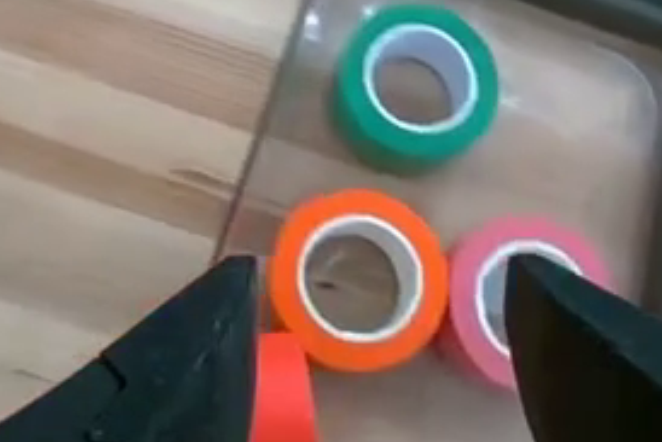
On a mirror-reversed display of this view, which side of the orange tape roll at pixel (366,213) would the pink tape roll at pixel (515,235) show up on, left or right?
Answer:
left
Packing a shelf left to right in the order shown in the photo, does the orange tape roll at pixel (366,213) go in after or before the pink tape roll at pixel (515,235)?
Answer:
before
